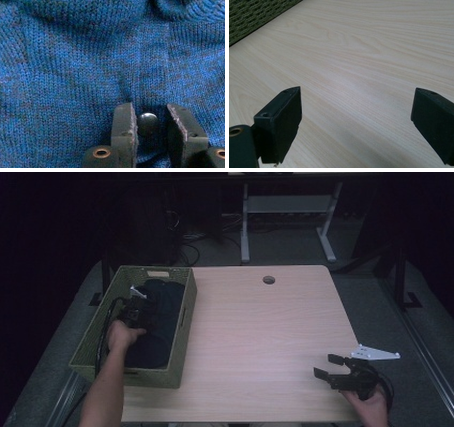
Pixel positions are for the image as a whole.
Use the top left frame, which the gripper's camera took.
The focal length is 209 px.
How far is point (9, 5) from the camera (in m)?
0.099
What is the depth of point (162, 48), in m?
0.116
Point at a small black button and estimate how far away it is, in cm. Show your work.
Location: (148, 122)
Edge pixels: (147, 112), (148, 135)
Apparent span = √((148 − 147)² + (135 − 112)²) = 23 px
Real span ≈ 1.1 cm
Distance from the camera = focal length × real span / apparent span = 209 × 1.1 / 23 = 10.0 cm
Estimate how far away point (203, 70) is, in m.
0.121
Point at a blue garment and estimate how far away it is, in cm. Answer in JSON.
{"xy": [47, 74], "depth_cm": 10.6}
